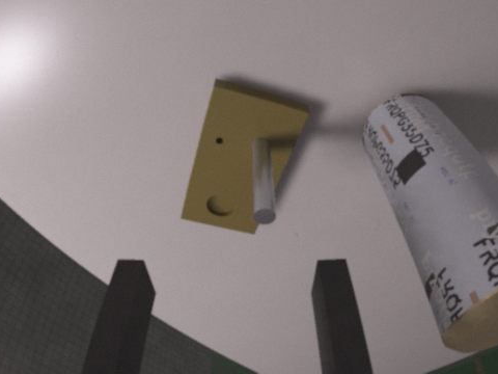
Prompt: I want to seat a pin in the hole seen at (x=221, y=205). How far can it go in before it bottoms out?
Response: 0.4 cm

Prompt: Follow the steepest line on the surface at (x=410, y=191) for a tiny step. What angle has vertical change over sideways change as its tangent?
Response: 90°

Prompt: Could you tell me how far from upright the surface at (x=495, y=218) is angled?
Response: 0°

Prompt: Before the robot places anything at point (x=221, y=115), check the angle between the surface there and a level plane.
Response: 0°

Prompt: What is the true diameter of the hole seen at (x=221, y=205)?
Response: 1.9 cm

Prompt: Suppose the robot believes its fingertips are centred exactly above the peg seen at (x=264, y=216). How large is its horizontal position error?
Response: 1.8 cm

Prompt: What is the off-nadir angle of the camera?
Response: 39°

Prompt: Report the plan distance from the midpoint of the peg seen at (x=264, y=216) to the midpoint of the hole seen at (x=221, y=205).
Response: 5.3 cm

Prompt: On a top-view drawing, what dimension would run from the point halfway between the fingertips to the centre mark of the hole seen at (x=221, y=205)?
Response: 3.8 cm

